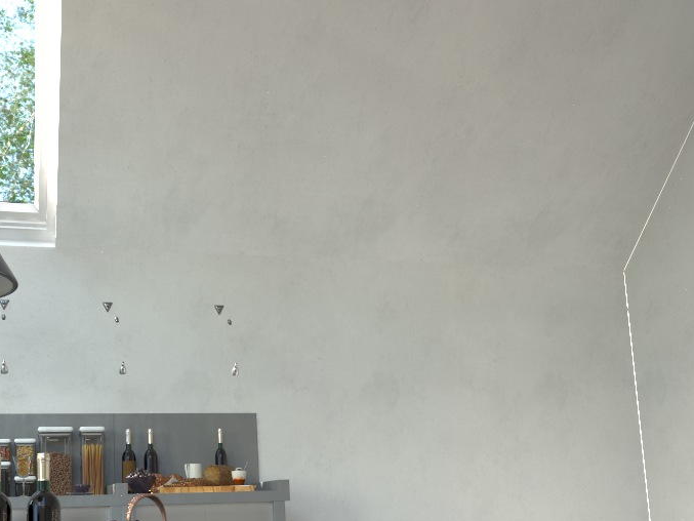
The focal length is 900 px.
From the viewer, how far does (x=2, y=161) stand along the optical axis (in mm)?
4500

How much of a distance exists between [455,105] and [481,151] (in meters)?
0.33

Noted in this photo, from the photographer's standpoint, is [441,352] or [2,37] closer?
[2,37]

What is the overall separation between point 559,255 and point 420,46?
1.68 m

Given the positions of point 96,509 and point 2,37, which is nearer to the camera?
point 96,509

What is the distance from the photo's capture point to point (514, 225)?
17.8 ft

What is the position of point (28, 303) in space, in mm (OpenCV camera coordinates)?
(-1645, 211, 4510)

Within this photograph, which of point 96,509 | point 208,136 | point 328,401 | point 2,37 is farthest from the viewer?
point 328,401

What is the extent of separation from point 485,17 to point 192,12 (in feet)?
4.76

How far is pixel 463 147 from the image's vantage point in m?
5.04

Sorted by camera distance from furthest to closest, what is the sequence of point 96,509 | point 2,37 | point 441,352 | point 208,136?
point 441,352
point 208,136
point 2,37
point 96,509

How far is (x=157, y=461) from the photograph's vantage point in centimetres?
443

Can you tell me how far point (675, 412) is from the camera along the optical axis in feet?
17.5

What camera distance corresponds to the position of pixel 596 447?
544cm

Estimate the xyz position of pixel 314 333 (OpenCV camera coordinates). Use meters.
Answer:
(-0.18, 0.41, 5.01)

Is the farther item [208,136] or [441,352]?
[441,352]

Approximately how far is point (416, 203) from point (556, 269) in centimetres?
109

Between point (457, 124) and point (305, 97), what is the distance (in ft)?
2.81

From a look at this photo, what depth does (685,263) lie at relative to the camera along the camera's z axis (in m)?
5.34

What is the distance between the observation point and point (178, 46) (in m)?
4.30

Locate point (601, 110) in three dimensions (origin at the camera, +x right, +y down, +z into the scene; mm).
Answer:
(1367, -791, 5159)

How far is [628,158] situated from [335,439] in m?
2.31

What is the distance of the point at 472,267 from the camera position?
5.47m
